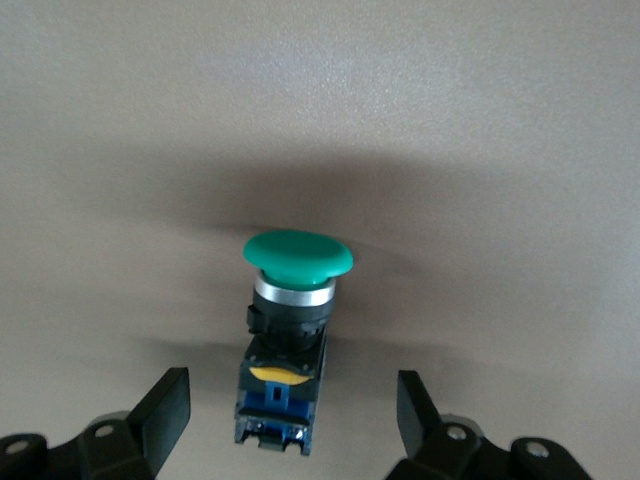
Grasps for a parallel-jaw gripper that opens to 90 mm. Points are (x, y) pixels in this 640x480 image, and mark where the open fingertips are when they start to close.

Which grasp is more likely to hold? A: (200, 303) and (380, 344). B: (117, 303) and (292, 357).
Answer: A

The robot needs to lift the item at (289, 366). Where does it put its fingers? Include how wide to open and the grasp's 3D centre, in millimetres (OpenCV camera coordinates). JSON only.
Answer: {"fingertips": [[227, 315], [352, 337]], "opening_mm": 51, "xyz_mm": [-13, 34, 155]}

